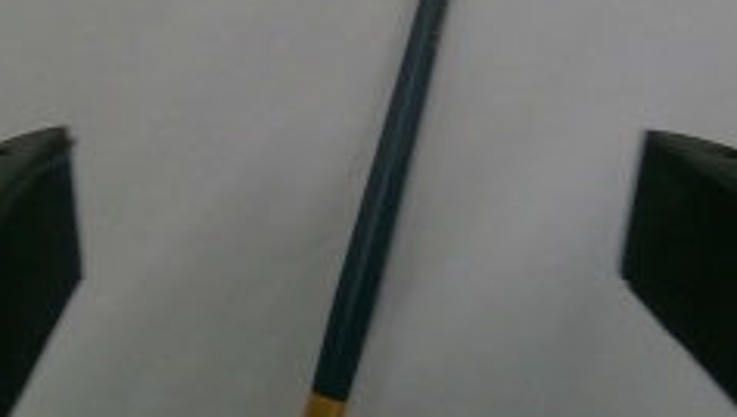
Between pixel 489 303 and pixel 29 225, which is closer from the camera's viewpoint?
pixel 29 225

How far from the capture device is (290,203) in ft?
0.47

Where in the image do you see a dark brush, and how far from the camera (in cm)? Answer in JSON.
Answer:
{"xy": [393, 163], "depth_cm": 14.1}

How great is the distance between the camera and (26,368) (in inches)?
3.10

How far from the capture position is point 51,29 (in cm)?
14.3

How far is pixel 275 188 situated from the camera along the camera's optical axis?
0.14 m

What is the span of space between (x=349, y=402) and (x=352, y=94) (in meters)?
0.06

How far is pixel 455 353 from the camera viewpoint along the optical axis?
144 millimetres

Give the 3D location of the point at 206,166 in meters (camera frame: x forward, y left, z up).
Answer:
(0.143, 0.035, 0.009)

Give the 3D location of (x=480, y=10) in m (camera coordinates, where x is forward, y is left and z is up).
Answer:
(0.147, -0.024, 0.043)

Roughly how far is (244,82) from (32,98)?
0.159ft

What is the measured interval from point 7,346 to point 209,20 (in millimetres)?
92

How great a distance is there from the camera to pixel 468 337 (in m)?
0.14

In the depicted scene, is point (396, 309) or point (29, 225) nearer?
point (29, 225)

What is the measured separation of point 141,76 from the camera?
14.4 cm

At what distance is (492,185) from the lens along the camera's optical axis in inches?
5.73

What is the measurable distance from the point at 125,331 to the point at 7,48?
0.07 metres
